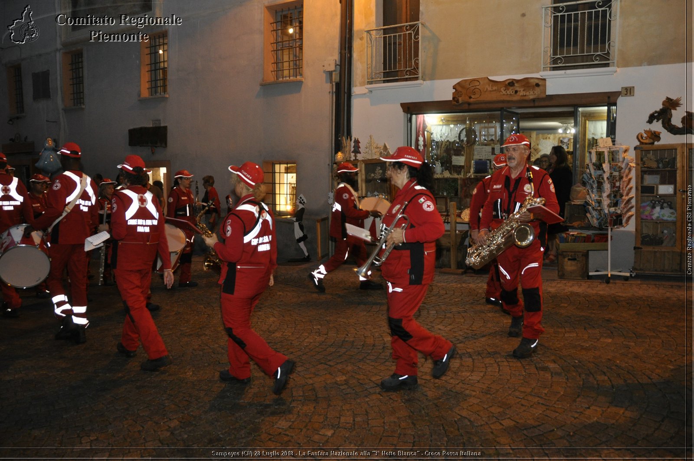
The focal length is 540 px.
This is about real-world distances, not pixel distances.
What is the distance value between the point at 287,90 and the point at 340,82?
1.72m

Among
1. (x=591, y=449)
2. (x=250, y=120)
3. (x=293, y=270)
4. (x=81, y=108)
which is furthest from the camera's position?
(x=81, y=108)

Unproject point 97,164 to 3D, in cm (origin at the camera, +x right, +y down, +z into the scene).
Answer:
(-903, -238, 1964)

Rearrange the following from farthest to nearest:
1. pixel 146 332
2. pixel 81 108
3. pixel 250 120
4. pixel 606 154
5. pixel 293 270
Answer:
pixel 81 108 > pixel 250 120 > pixel 293 270 > pixel 606 154 > pixel 146 332

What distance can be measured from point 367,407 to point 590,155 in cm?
761

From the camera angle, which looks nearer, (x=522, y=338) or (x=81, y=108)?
(x=522, y=338)

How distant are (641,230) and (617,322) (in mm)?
4195

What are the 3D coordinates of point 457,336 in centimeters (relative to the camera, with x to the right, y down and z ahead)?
(136, 131, 668)

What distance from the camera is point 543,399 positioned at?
15.7 ft

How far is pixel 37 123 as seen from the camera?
2162 cm

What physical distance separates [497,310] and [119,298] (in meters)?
6.29

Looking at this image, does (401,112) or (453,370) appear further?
(401,112)

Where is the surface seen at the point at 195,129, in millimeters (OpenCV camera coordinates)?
(-4653, -3102, 16672)

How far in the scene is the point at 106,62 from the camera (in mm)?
19141

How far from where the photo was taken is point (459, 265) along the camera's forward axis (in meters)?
11.5

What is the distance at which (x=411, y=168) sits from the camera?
192 inches

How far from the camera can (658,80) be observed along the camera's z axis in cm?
1078

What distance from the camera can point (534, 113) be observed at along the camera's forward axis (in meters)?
12.9

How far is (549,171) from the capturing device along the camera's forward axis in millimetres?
11242

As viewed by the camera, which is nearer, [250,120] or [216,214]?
[216,214]

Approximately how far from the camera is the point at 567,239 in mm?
9977

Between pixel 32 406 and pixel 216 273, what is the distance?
667 cm

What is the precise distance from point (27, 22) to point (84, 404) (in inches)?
879
